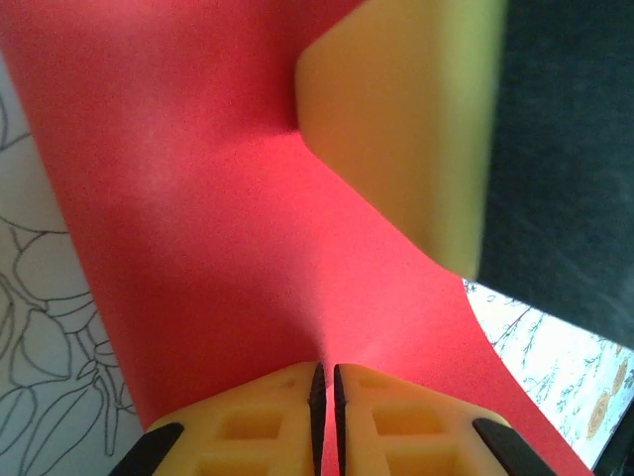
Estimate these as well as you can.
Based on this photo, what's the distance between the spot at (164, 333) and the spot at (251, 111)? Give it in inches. 1.7 in
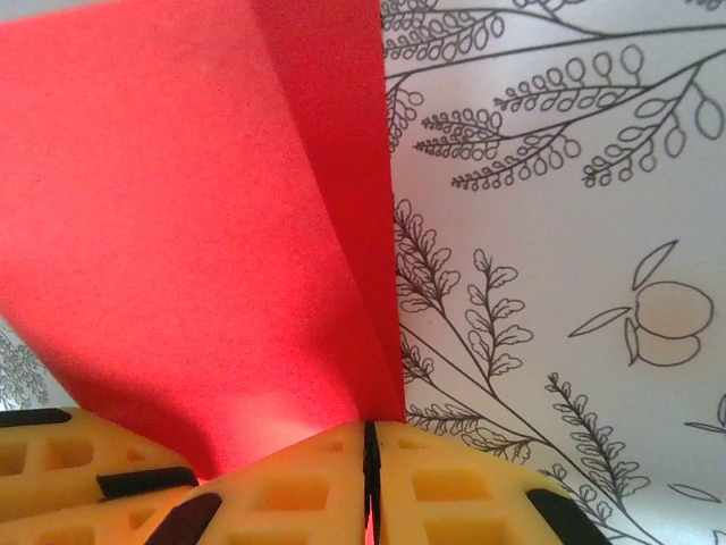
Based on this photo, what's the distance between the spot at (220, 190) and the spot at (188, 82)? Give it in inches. 0.7 in
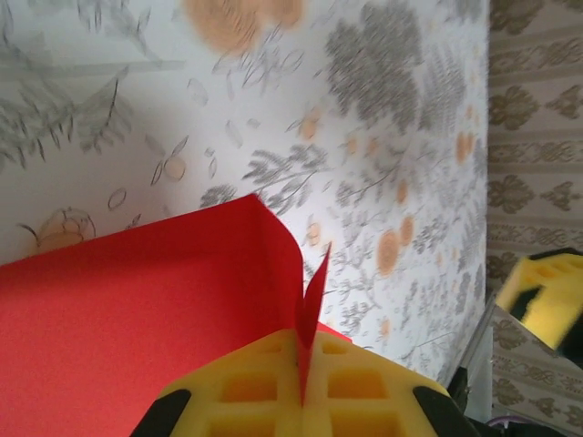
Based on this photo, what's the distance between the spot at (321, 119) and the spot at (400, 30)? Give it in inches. 5.4 in
